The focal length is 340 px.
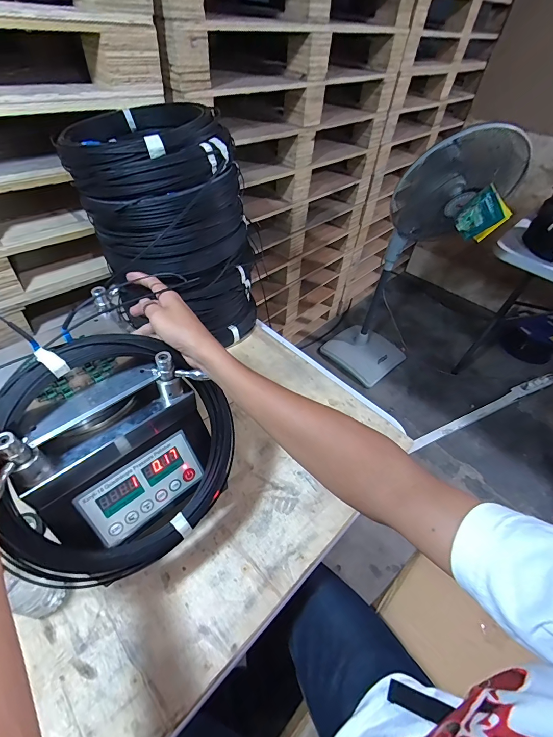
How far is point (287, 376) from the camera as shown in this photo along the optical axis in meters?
0.815

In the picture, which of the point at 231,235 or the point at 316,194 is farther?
the point at 316,194

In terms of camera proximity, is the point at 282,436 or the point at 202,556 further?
the point at 202,556

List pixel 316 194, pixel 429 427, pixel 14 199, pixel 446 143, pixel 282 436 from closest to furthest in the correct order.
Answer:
pixel 282 436 < pixel 14 199 < pixel 446 143 < pixel 316 194 < pixel 429 427

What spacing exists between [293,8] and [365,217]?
0.937m

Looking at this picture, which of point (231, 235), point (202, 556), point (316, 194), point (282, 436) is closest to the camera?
point (282, 436)

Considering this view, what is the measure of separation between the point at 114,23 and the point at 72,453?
80.9 centimetres

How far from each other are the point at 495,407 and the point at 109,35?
209.6 cm

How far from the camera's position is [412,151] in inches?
66.87

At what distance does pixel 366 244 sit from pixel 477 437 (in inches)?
45.44

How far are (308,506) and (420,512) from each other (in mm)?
349

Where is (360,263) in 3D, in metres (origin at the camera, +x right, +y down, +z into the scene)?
(0.490, -0.612, 1.997)

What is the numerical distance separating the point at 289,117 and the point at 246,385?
1135 mm

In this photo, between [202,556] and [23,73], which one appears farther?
[23,73]

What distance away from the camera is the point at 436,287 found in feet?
8.505

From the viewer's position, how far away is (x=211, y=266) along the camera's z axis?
2.277ft

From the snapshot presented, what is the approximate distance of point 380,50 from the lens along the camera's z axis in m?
1.207

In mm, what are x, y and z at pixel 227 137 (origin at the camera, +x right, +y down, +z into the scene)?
(-94, -444, 658)

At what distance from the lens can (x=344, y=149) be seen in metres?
1.371

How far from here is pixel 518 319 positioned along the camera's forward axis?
6.963 feet

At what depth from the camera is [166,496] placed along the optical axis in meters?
0.483

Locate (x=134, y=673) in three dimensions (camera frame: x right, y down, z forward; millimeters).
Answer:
(-186, 402, 451)

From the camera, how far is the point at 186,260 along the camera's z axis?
664 millimetres
